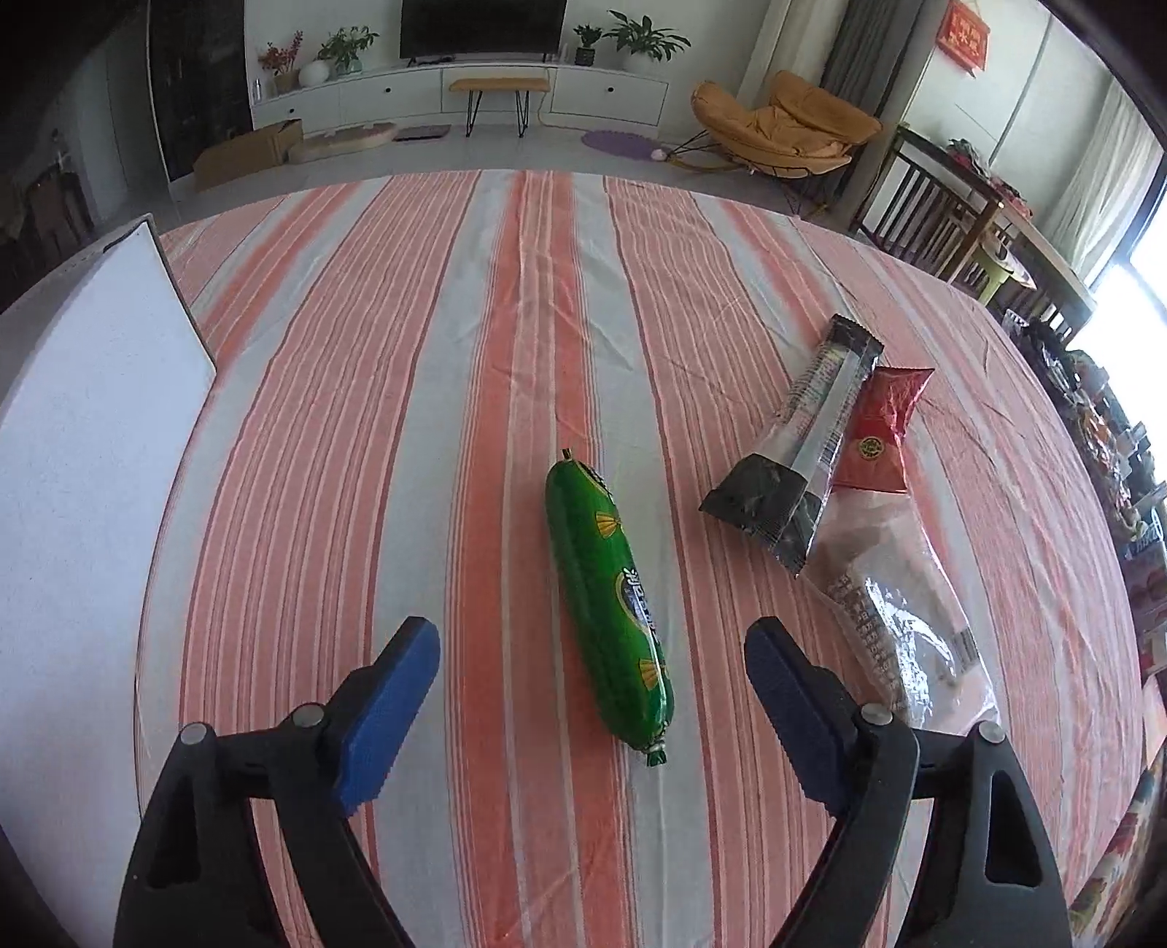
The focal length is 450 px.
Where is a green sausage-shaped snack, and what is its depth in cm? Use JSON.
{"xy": [610, 610], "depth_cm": 12.6}
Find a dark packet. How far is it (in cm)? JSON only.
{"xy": [799, 453], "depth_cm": 16.7}
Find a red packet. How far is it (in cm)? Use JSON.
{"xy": [879, 431], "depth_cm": 17.7}
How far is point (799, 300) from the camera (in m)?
0.267
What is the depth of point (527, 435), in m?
0.176
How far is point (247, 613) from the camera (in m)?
0.124
